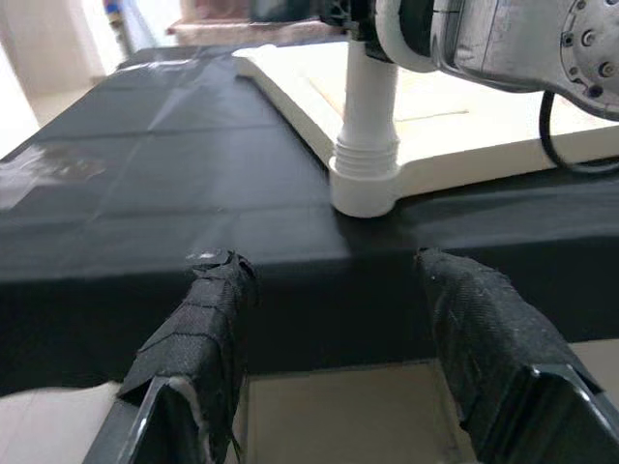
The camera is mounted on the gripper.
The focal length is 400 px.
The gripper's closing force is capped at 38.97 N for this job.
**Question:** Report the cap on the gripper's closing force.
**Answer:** 38.97 N

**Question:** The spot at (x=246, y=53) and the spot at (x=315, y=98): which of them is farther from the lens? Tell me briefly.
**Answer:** I think the spot at (x=246, y=53).

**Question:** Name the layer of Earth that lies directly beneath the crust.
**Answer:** The mantle

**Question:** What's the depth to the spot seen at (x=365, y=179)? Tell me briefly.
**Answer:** Its depth is about 24.7 cm.

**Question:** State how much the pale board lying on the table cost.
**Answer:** The photo can't show what the board cost, so I can't tell.

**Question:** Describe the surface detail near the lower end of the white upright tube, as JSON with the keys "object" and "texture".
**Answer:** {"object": "white upright tube", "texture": "raised rings around it"}

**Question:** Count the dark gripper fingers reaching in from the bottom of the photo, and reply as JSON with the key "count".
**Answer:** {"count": 2}

